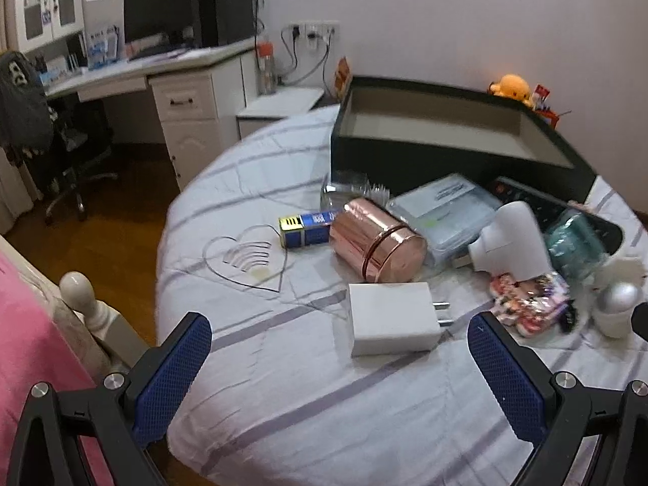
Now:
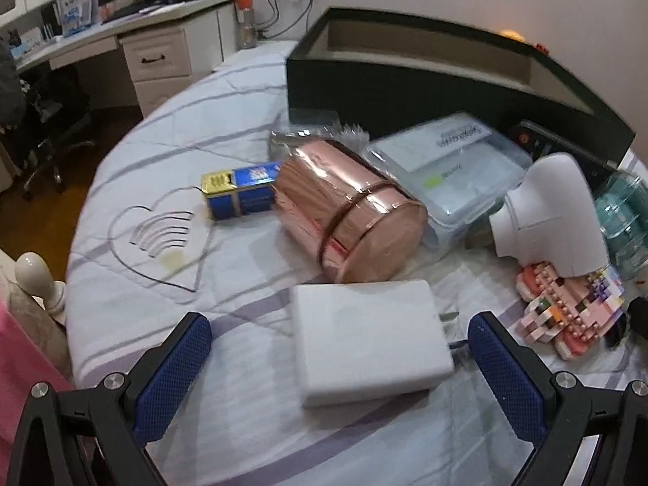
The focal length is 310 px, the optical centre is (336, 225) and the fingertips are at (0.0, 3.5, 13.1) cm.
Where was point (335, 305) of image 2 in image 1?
[372, 295]
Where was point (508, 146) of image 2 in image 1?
[486, 196]
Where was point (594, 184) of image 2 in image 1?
[550, 219]
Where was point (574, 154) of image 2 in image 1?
[534, 199]
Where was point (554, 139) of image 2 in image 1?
[522, 188]
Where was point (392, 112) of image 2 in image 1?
[406, 174]
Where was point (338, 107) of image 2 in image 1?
[368, 171]
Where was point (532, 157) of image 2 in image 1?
[503, 203]
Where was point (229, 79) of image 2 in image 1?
[275, 138]
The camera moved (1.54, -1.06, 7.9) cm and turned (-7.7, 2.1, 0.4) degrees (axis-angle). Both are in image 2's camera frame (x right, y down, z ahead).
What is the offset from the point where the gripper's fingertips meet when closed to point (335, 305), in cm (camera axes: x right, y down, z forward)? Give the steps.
Same point in image 1: (372, 295)
Lens distortion: small
With the camera's turn undone = (372, 295) rotated by (7.7, -2.1, -0.4) degrees = (360, 252)
Disparity in y = 252 − 305 = -53 px
Pixels from centre = 252 − 225 = 27 px
Depth = (focal length × move down − pixels from centre × move ahead) / disparity = (310 × (-1.06) − 27 × 7.9) / (-53) = (-328.6 − 213.3) / (-53) = -541.9 / (-53) = 10.2 cm
Right of the camera = (x − centre x) × depth / focal length = (335 − 336) × 10.2 / 310 = 0.0 cm
Down from the camera = (y − centre y) × depth / focal length = (305 − 225) × 10.2 / 310 = 2.6 cm
From the fingertips = (right, down, depth) − fingertips = (0.0, 2.6, 10.2) − (0.0, 3.5, 13.1) = (0.0, -0.9, -2.9) cm
Would closing now pinch that exact spot? maybe
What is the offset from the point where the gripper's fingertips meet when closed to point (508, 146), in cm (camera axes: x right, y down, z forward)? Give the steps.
Same point in image 1: (486, 196)
Lens distortion: too large to triangulate
Estimated depth ≈ 15.7 cm
Right of the camera ≈ 10.0 cm
Down from the camera ≈ -4.7 cm
From the fingertips = (right, down, depth) − fingertips = (10.0, -4.7, 15.7) − (0.0, 3.5, 13.1) = (10.0, -8.2, 2.6) cm
Would closing now pinch that exact spot? no
